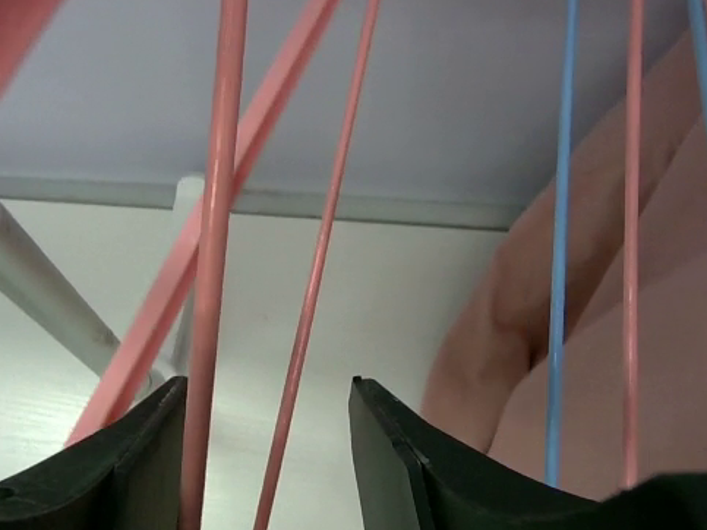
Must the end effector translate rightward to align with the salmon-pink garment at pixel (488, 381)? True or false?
true
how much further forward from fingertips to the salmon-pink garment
13.6 cm
